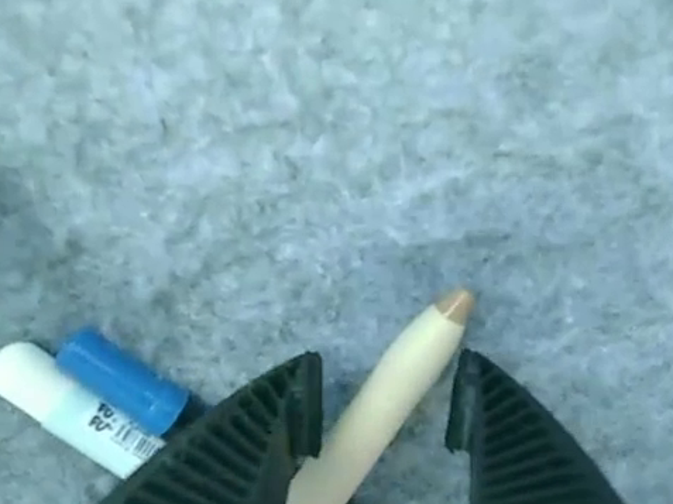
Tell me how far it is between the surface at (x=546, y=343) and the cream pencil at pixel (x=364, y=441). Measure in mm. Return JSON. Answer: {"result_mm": 41}
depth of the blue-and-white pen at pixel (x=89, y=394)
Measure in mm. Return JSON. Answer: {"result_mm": 128}
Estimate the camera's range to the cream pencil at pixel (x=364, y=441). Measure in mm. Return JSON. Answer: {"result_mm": 119}
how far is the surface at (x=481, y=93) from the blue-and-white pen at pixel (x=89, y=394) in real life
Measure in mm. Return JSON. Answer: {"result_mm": 94}
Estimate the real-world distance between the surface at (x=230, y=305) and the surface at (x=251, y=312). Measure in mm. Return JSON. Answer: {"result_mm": 4}
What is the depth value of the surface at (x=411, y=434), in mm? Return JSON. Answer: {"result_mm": 135}
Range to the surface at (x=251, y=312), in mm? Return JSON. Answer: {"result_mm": 126}
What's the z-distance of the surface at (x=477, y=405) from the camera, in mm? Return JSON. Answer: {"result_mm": 107}
